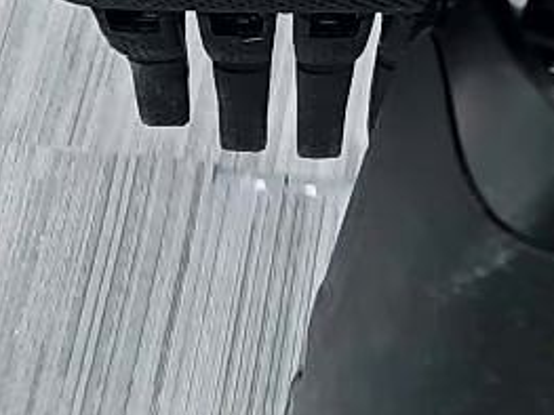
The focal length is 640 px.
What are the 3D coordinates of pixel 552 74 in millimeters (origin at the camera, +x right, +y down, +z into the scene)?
(23, -11, 52)

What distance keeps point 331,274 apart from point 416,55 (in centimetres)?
3.0

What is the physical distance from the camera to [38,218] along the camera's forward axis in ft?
2.218

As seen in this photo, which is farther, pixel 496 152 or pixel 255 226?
pixel 255 226

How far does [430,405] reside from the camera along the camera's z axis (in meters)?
0.071

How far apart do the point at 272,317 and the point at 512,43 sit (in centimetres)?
56.6

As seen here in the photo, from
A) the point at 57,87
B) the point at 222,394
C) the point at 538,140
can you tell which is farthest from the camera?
the point at 57,87

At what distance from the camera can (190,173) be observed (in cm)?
64.8

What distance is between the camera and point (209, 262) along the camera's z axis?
0.629 m

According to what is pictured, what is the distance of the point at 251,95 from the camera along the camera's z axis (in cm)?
15.7

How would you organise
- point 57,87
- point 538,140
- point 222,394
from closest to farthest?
point 538,140 < point 222,394 < point 57,87

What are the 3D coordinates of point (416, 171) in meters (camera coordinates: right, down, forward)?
(0.014, -0.004, 0.062)

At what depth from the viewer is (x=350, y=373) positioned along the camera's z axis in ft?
0.254

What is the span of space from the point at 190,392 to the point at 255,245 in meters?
0.143

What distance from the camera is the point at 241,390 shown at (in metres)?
0.601

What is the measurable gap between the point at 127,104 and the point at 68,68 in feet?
0.289

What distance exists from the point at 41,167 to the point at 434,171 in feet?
2.236

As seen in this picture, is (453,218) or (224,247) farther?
(224,247)

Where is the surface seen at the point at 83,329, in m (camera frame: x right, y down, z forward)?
(-0.186, 0.115, 0.644)

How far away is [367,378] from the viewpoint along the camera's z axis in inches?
2.95

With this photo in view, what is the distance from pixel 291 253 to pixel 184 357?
137mm

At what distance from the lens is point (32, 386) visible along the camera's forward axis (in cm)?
64.5

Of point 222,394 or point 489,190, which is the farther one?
point 222,394
